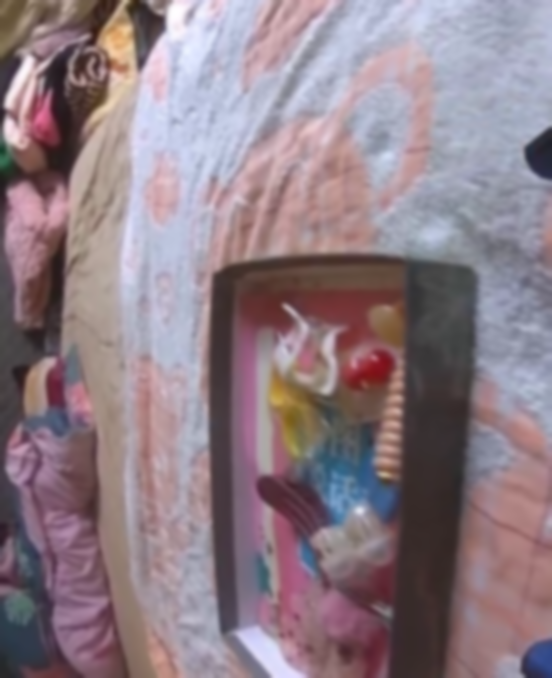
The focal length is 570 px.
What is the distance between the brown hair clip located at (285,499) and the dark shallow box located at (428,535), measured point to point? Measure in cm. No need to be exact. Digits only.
14
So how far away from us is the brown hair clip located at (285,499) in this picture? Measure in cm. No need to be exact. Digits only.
36
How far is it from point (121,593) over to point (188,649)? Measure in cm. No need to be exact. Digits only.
58
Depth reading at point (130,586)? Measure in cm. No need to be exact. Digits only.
107
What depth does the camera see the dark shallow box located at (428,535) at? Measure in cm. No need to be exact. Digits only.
23
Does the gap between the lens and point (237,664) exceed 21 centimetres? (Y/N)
Y
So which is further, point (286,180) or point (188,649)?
point (188,649)
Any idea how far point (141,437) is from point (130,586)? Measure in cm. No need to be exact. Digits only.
52
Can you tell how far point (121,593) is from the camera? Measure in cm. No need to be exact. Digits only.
118
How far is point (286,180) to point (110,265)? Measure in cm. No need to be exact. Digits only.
68
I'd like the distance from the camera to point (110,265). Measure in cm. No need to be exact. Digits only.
99
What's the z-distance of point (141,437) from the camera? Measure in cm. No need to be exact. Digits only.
73
